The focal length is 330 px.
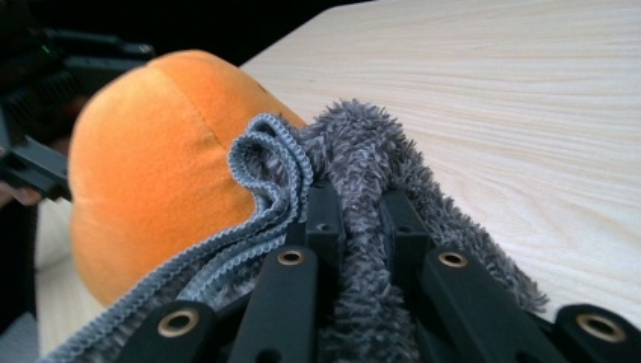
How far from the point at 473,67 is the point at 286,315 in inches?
11.78

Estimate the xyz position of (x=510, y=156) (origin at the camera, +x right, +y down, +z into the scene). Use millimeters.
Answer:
(115, -15, 197)

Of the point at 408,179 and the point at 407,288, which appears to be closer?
the point at 407,288

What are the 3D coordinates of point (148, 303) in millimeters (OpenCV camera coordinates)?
(-47, 33, 89)

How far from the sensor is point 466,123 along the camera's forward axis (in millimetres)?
235

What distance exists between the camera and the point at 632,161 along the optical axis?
16.5cm

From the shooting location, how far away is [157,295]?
0.091 metres

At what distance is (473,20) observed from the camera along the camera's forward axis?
361mm

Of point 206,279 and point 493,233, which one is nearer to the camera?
point 206,279

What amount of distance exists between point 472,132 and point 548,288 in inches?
4.69

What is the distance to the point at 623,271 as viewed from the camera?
131 millimetres

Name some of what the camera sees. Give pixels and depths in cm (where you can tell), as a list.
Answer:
- ball (151,174)
- cloth (363,159): 10.6 cm

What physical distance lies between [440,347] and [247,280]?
0.053 m

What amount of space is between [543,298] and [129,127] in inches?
5.94

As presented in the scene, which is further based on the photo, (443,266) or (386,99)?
(386,99)

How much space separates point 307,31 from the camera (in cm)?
59.5

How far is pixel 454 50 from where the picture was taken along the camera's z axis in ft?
1.068

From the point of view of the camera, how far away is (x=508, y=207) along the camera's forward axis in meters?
0.172
